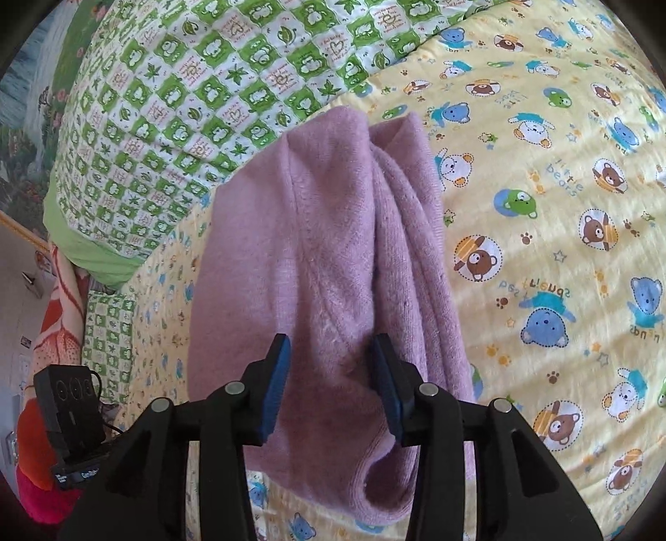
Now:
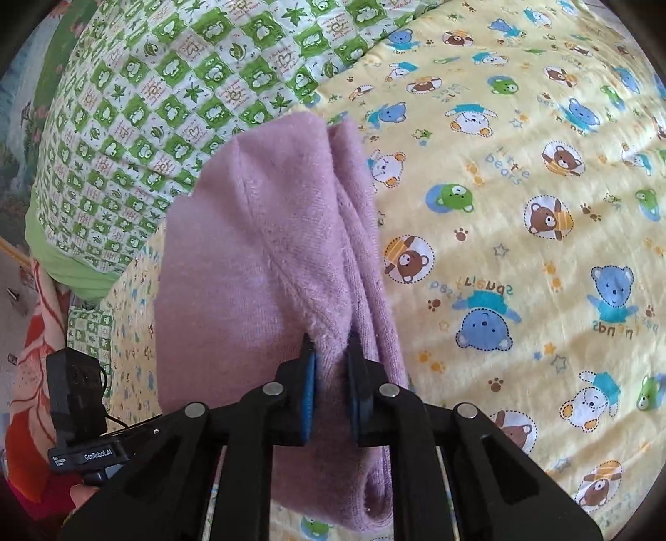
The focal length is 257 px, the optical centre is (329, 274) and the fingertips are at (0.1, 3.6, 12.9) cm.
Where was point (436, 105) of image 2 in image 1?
[498, 110]
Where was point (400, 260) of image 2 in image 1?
[470, 259]
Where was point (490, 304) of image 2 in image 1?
[551, 304]
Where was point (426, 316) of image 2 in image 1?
[495, 313]
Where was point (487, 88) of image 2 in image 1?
[544, 99]
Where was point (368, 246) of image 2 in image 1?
[432, 240]
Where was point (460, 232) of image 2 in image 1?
[526, 236]
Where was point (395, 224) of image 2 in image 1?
[466, 223]
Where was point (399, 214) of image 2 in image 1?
[469, 214]
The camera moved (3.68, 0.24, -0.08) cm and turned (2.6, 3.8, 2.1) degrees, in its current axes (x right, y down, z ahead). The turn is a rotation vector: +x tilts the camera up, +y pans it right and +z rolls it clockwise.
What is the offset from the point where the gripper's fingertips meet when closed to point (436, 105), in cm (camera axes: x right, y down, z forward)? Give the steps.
In image 1: (498, 110)
Lens distortion: too large to triangulate
Depth by eye ≈ 15.2 cm
Right of the camera ≈ 8.1 cm
Down from the camera ≈ -12.9 cm
From the fingertips = (right, down, depth) − fingertips = (8.1, -12.9, 15.2) − (0.1, 3.6, 12.9) = (8.0, -16.5, 2.3) cm
Would closing now pinch that exact spot? no
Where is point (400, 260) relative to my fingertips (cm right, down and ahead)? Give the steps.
In image 1: (470, 259)
Lens distortion: too large to triangulate
Depth by eye ≈ 15.2 cm
Right of the camera = (x − centre x) × depth ÷ focal length = (400 − 329) × 15.2 ÷ 257 = 4.2 cm
Down from the camera = (y − centre y) × depth ÷ focal length = (260 − 274) × 15.2 ÷ 257 = -0.8 cm
From the fingertips = (right, down, depth) − fingertips = (4.2, -0.8, 15.2) − (0.1, 3.6, 12.9) = (4.1, -4.4, 2.3) cm
Would closing now pinch that exact spot? no
